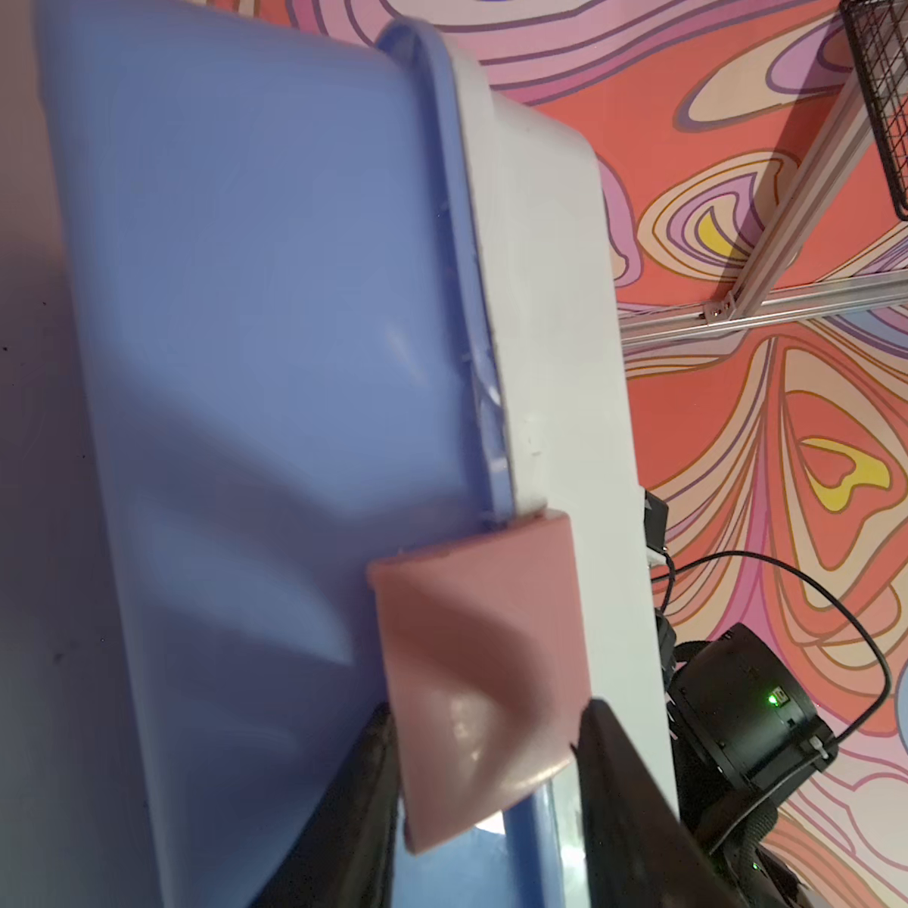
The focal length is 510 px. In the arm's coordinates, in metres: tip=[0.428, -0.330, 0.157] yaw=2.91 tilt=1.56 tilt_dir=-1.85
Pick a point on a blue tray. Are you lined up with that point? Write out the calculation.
Blue tray: at (287, 348)
Where the gripper would land, going straight down: (452, 743)
Gap right in the image: about -0.065 m
Gap up in the image: about 0.029 m
Image right, in the arm's axes = (cos(yaw), sin(yaw)) = (cos(2.91), sin(2.91)) = (-0.973, 0.230)
Image up, in the arm's axes = (-sin(yaw), cos(yaw)) = (-0.230, -0.973)
Move = gap right * image right + gap up * image up = -0.065 * (-0.973, 0.230) + 0.029 * (-0.230, -0.973) = (0.057, -0.043) m
Goal = tip + move = (0.428, -0.330) + (0.057, -0.043) = (0.485, -0.373) m
Distance to move = sqrt(0.057^2 + (-0.043)^2) = 0.071 m
Lined up (within 0.02 m)? 0.071 >= 0.02, so no
